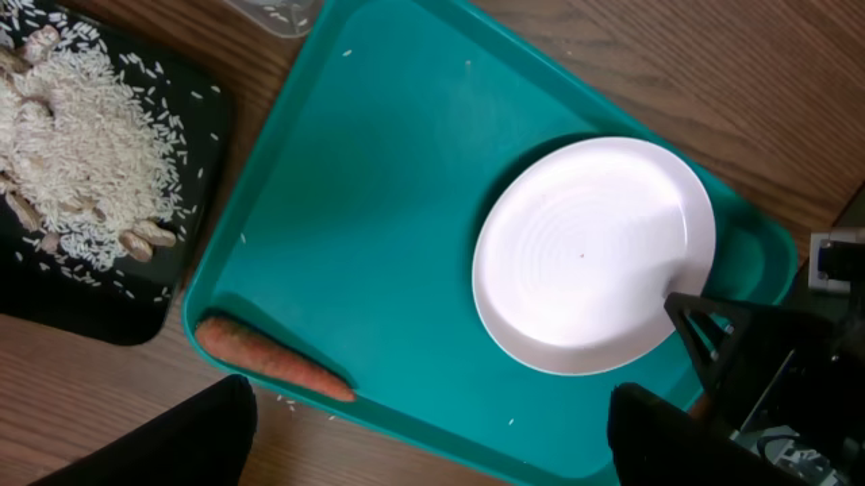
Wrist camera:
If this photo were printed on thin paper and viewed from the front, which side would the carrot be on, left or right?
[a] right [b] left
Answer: b
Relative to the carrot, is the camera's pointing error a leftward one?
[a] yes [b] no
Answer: b
